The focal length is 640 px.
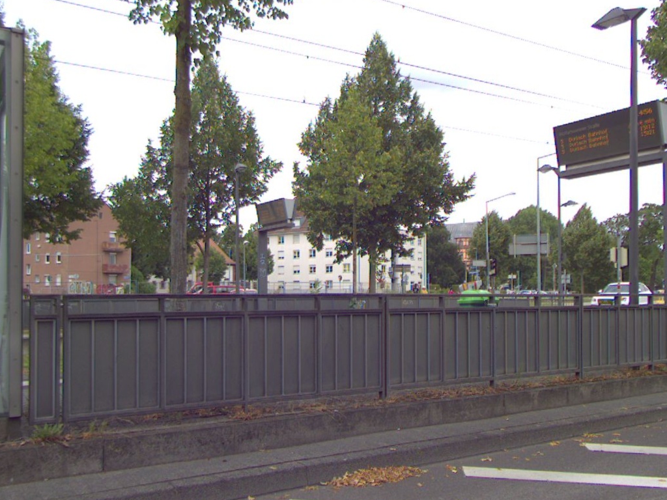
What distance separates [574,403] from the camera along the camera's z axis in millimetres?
7017

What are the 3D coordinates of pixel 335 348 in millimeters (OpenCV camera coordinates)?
(15, 839, 5661)

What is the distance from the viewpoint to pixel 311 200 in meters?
33.3

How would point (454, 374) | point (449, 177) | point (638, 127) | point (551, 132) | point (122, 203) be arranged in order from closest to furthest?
point (454, 374) → point (638, 127) → point (551, 132) → point (122, 203) → point (449, 177)

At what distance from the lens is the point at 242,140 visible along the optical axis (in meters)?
30.7

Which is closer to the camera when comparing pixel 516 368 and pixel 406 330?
pixel 406 330

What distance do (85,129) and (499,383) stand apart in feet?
74.2

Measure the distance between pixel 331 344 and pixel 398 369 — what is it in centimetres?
80

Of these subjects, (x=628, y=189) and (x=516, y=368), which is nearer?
(x=516, y=368)

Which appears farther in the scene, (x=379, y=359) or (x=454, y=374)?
(x=454, y=374)

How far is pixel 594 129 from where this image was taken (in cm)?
982

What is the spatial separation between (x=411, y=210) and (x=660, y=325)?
32471 mm

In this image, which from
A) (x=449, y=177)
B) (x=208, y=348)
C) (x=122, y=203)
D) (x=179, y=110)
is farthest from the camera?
(x=449, y=177)

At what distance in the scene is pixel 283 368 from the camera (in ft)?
17.6

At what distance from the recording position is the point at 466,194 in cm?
3754

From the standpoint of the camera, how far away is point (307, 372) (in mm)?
5493

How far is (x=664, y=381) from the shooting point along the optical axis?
822 cm

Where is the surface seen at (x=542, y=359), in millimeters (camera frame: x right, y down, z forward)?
(2297, 1171, 7178)

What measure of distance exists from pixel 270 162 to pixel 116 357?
2620 cm

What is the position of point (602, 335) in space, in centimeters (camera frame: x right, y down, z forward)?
(320, 99, 783)

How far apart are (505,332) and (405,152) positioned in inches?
1056

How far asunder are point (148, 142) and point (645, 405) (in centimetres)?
2611

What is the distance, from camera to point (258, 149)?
31.9 m
